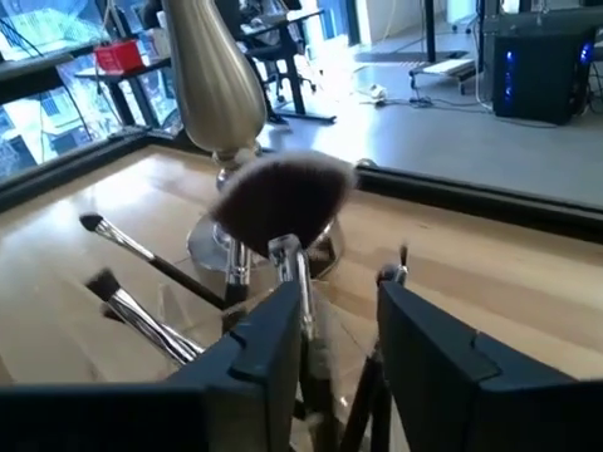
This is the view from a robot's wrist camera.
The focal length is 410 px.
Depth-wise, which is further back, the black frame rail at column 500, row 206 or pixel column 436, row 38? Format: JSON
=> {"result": "pixel column 436, row 38"}
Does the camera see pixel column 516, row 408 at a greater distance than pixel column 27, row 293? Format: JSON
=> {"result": false}
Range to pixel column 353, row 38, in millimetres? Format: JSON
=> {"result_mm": 4232}
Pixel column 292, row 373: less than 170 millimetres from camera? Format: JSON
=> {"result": true}
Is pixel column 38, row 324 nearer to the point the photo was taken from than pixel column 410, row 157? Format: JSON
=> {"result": true}
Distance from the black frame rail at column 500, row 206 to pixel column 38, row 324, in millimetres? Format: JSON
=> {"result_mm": 385}
